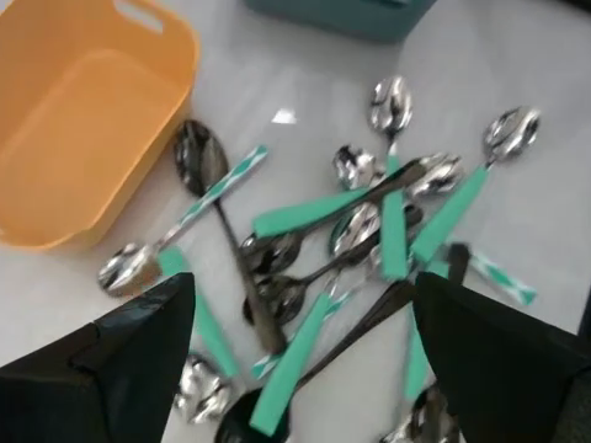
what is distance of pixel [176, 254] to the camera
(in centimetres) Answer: 32.0 centimetres
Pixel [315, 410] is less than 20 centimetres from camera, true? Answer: no
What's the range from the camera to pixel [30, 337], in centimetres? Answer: 29.0 centimetres
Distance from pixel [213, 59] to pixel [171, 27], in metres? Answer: 0.079 metres
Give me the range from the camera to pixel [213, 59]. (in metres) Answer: 0.380 metres
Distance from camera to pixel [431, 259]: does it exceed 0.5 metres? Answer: no
